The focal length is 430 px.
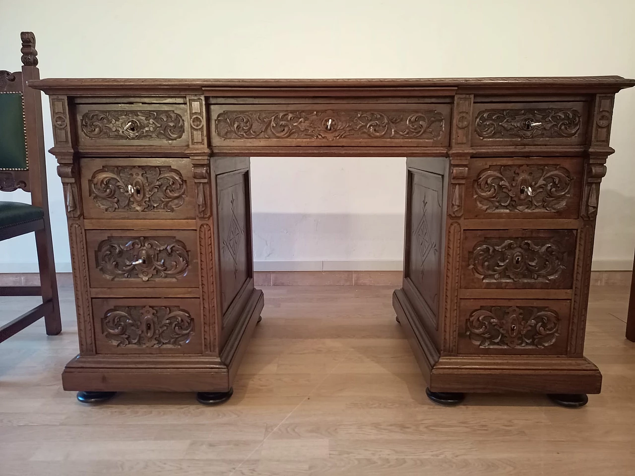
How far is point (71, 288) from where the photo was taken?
253 cm

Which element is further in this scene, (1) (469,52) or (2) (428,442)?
(1) (469,52)

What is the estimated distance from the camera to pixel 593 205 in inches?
49.1

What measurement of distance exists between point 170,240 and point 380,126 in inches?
28.0

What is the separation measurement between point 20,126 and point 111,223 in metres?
0.81

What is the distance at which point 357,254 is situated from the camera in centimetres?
251

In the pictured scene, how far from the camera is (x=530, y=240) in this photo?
1.29 metres

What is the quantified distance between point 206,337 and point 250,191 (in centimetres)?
94

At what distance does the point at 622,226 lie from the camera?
2447 millimetres

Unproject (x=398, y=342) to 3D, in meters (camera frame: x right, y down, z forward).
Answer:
(0.33, 0.43, 1.78)

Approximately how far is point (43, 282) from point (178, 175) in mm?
1016

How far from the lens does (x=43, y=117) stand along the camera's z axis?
2.42 meters

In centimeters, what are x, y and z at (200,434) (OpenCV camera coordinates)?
(-33, 55, 121)

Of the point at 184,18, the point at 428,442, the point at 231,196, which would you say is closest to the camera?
the point at 428,442

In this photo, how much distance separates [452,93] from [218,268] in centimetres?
86

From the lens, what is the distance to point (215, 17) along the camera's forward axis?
7.36ft

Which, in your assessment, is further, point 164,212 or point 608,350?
point 608,350

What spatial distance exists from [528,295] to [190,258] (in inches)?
40.8

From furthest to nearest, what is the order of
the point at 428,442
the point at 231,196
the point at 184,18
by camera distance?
the point at 184,18 → the point at 231,196 → the point at 428,442

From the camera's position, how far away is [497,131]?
124 cm

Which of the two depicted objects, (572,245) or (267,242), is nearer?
(572,245)

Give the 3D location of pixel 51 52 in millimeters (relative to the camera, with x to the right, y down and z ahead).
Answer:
(-1416, -986, 2293)

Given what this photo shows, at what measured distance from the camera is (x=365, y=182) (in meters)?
2.42
